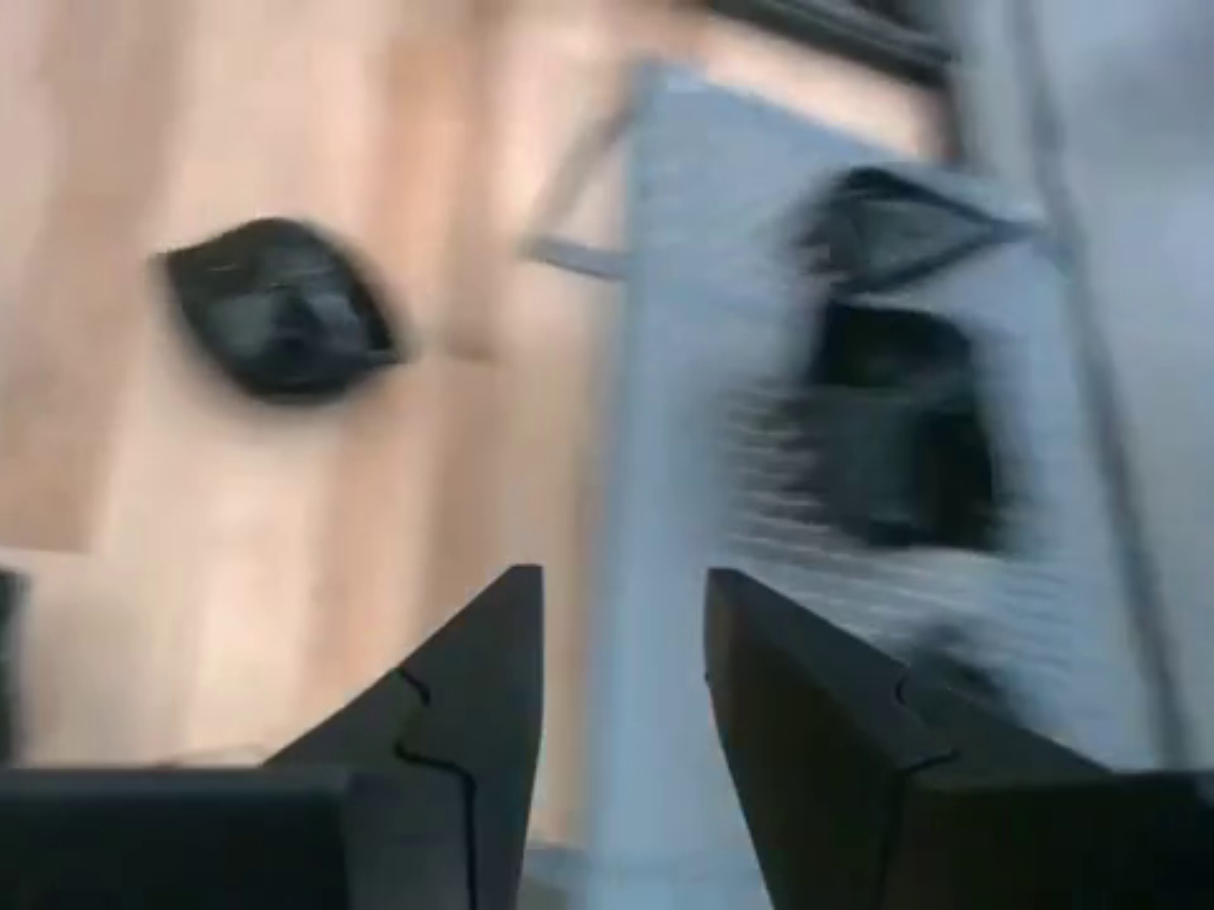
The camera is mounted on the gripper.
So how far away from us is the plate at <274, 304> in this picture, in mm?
356 millimetres
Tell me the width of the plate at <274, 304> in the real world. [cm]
7.9 centimetres
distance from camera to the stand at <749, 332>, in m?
0.297 metres
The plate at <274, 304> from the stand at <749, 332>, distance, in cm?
20.2 centimetres
